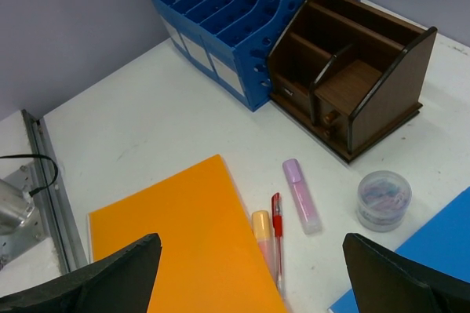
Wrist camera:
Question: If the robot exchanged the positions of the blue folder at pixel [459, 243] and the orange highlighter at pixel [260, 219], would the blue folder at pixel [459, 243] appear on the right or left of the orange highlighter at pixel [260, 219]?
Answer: left

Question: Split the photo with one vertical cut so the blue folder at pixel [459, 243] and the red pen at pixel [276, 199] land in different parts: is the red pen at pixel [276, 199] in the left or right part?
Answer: left

